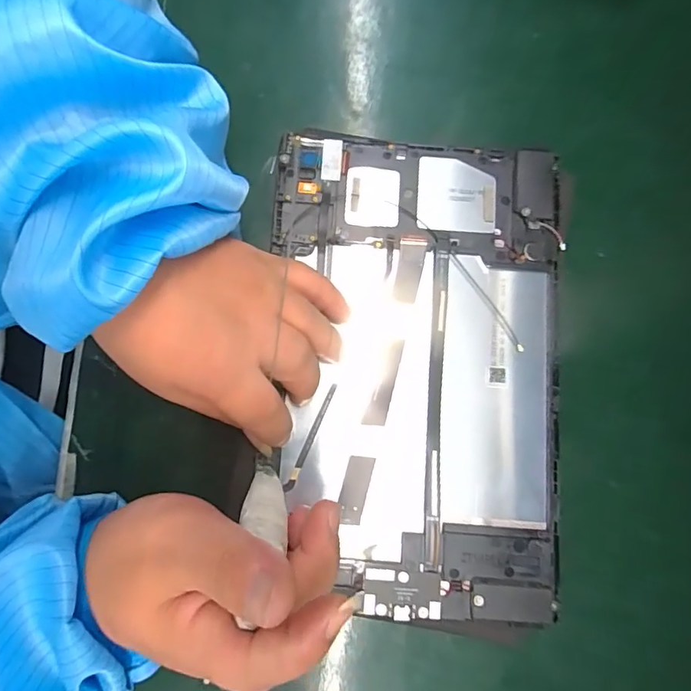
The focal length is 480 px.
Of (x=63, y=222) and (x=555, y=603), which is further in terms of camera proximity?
(x=555, y=603)

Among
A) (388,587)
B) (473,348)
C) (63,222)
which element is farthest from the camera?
(473,348)

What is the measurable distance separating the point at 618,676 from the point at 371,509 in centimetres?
15.7

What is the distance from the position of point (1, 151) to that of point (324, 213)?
144 mm

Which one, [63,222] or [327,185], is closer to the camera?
[63,222]

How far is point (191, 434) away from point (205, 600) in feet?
0.405

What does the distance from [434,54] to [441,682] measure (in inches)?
14.15

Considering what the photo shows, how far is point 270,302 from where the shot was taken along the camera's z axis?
200 mm

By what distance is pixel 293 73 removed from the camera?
298mm

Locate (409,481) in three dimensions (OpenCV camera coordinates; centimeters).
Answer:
(3.1, 6.7, 23.5)

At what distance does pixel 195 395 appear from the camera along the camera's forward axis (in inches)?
7.61

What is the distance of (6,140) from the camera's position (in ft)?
0.548

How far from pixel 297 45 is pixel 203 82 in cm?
12.6

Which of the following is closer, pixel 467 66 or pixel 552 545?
pixel 552 545

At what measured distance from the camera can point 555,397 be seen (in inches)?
9.77

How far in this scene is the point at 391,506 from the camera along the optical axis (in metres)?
0.233

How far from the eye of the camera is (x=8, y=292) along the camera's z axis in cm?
17.8

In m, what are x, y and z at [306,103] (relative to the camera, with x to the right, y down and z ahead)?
(-0.025, -0.147, 0.295)

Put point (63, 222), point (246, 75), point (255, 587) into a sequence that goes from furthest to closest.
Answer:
point (246, 75) → point (63, 222) → point (255, 587)

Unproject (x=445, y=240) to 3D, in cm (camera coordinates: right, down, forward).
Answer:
(5.2, -5.5, 25.7)

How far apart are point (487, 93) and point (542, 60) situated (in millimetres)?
38

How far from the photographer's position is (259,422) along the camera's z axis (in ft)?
0.658

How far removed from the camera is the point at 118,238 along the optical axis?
16.6 cm
